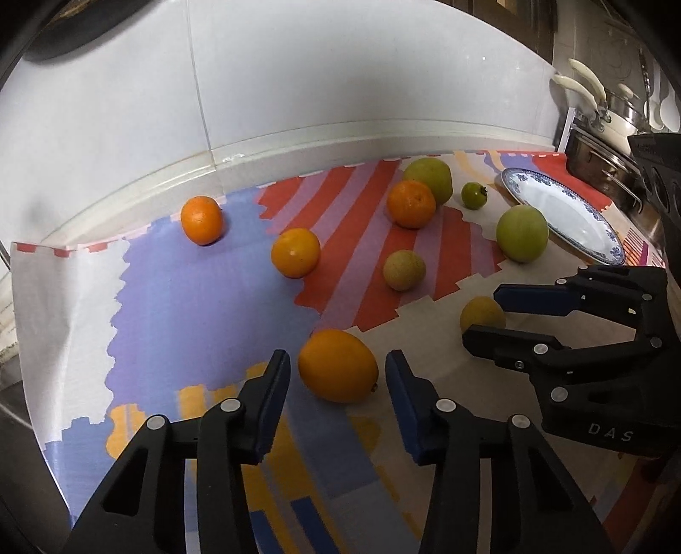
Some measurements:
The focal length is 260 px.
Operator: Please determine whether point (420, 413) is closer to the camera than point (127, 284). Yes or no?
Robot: Yes
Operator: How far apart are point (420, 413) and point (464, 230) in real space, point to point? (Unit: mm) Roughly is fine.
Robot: About 187 millimeters apart.
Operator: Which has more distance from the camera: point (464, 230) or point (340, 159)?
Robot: Point (340, 159) sits farther back.
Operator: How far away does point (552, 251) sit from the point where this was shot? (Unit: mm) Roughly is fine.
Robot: Looks like 196 millimeters.
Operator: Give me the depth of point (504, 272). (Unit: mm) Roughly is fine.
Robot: Its depth is about 177 millimeters.
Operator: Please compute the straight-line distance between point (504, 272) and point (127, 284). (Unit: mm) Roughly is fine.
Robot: That's roughly 320 millimeters.
